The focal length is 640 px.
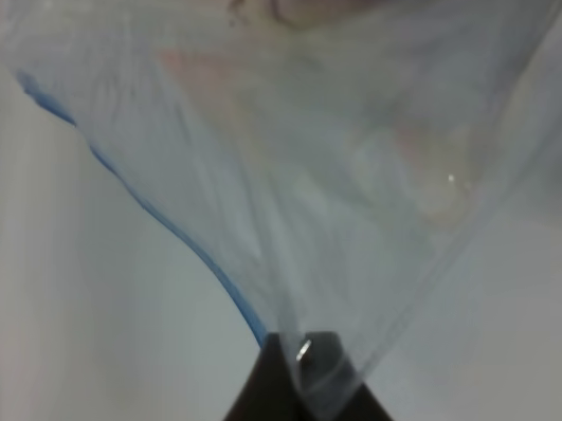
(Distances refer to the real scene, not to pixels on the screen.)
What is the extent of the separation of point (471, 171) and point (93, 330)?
0.26 meters

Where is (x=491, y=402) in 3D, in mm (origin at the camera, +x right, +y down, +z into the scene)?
(53, 48, 163)

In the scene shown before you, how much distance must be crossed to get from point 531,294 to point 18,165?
439 mm

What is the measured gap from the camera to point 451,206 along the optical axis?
0.18 m

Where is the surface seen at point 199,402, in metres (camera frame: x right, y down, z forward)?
(-0.035, 0.083, 0.278)

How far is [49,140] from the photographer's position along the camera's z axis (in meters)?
0.45

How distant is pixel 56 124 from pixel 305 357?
37.8cm

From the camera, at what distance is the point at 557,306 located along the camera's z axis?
152 mm

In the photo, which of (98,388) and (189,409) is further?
(98,388)

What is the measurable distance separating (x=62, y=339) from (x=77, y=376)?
33 mm

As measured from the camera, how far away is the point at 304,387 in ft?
0.31

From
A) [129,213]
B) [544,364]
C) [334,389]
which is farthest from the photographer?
[129,213]

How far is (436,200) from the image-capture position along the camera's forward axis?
7.41 inches

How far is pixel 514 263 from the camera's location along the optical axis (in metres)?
0.16

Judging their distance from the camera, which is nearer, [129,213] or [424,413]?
[424,413]

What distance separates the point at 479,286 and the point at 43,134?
377mm

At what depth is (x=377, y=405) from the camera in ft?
0.30

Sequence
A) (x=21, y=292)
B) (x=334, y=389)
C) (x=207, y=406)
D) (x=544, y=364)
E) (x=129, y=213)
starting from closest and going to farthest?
(x=334, y=389)
(x=544, y=364)
(x=207, y=406)
(x=129, y=213)
(x=21, y=292)

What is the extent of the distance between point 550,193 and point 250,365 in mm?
137

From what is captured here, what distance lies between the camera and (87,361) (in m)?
0.37

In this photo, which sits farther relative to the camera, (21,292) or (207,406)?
(21,292)

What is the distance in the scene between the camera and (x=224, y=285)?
0.871ft

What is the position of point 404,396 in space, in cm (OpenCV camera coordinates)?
(3.5, 5.3, 18.4)
